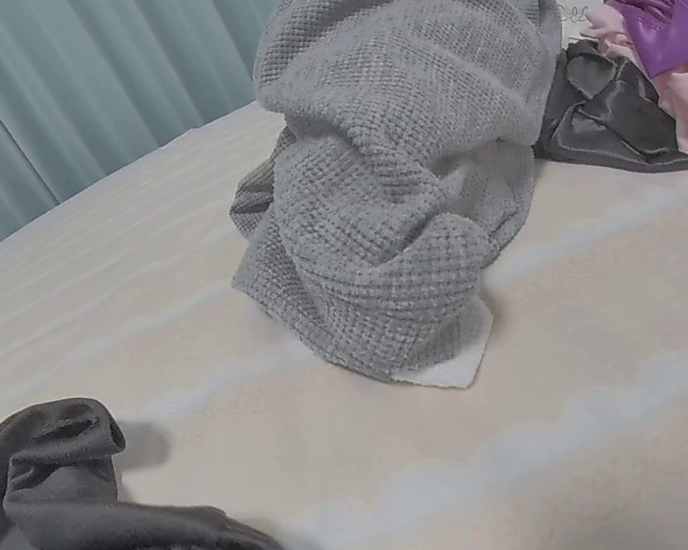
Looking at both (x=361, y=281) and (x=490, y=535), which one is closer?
(x=490, y=535)

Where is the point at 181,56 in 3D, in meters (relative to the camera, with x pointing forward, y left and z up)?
(1.116, 0.445, 0.686)

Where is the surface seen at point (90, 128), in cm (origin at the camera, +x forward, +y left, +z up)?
(113.1, 78.0, 51.9)

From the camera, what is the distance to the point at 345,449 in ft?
0.377

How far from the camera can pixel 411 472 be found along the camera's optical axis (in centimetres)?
10.4

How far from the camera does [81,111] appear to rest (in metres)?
1.097

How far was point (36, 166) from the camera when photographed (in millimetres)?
1125

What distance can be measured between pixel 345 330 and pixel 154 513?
0.077 meters

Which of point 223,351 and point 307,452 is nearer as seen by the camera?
point 307,452

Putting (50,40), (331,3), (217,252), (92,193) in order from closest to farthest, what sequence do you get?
(331,3) → (217,252) → (92,193) → (50,40)

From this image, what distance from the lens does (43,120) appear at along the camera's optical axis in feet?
3.506

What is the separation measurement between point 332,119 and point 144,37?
1.273m

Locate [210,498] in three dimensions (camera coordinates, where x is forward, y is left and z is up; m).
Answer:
(0.107, 0.039, -0.069)

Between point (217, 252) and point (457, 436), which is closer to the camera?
point (457, 436)

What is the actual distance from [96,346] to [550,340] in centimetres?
22.7

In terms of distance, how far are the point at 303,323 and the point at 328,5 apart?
0.516 feet

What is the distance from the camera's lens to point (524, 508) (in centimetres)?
9.0

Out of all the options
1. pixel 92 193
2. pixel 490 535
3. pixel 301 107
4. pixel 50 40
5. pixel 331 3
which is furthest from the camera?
pixel 50 40

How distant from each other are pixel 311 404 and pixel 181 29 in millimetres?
1309

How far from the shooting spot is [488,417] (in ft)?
0.377

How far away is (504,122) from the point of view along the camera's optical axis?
182mm

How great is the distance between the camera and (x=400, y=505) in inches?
3.81

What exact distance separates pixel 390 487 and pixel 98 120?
140.8 cm
